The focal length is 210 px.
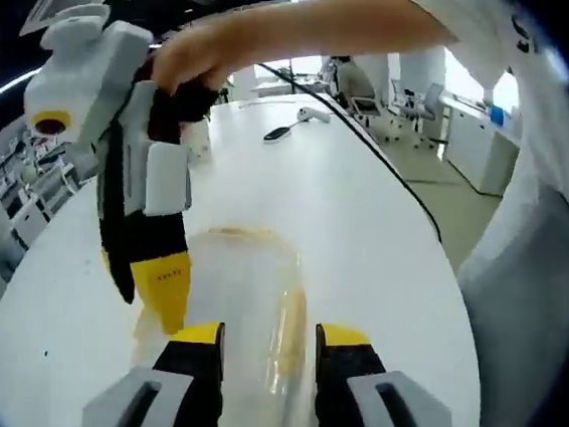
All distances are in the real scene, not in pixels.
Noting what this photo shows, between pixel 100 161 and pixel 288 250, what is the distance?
0.229 meters

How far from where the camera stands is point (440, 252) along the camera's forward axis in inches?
9.01

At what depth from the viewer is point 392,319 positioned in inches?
6.94

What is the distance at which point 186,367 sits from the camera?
5.6 cm

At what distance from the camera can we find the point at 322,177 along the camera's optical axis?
405mm

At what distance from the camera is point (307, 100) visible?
1146mm

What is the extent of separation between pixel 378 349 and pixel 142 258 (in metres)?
0.204

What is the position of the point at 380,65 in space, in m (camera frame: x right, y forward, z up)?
(2.040, 3.299, 3.088)

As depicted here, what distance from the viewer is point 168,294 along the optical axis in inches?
3.67

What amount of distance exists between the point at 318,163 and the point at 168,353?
1.459 feet

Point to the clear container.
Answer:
[244, 298]

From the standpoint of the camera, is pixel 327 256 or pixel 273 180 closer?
pixel 327 256

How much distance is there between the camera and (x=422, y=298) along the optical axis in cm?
18.6

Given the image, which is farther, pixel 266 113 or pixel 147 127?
pixel 266 113

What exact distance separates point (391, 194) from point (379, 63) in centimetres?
462.0

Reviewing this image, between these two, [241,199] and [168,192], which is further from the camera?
[241,199]

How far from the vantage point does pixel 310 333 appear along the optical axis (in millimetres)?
181

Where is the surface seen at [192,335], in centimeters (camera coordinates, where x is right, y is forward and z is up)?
(-4.2, 8.0, -5.6)
